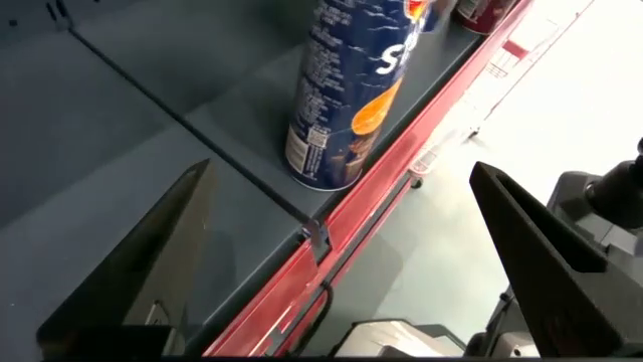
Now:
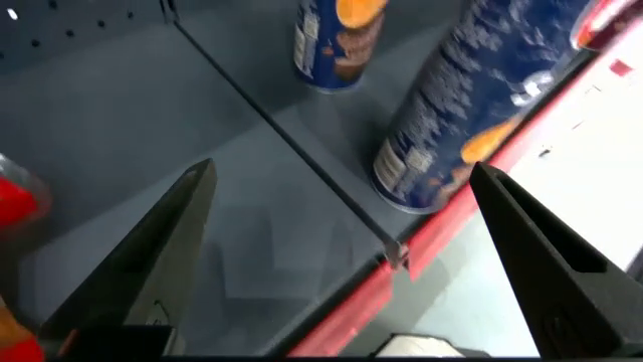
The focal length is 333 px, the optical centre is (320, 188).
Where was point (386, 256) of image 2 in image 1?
[305, 235]
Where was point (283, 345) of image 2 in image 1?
[206, 330]
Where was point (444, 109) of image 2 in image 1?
[323, 84]
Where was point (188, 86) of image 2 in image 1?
[89, 94]
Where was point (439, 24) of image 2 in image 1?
hidden
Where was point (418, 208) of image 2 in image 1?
[333, 187]
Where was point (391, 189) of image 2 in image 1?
[301, 170]
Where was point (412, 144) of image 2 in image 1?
[308, 123]
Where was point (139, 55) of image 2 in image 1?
[29, 66]
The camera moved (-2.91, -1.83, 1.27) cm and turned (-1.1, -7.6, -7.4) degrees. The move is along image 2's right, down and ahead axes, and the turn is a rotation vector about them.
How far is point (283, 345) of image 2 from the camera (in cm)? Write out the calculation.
In image 1: (206, 330)
Lens distortion: small
Without the rotation = (206, 330) rotated by (1.1, 7.6, 7.4) degrees = (238, 305)
Disparity in x = 238 - 283 = -45 px
Pixels from centre = 238 - 320 = -82 px
Depth = (focal length * move right - pixels from centre * move ahead) / disparity = (333 * (-2.91) - (-82) * 1.27) / (-45) = (-969.03 - (-104.14)) / (-45) = -864.89 / (-45) = 19.2 cm
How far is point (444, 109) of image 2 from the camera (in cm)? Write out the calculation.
In image 1: (323, 84)
Lens distortion: small
Without the rotation = (323, 84) rotated by (1.1, 7.6, 7.4) degrees = (382, 80)
Disparity in x = 382 - 444 = -62 px
Pixels from centre = 382 - 320 = 62 px
Depth = (focal length * move right - pixels from centre * move ahead) / disparity = (333 * (-2.91) - 62 * 1.27) / (-62) = (-969.03 - 78.74) / (-62) = -1047.77 / (-62) = 16.9 cm
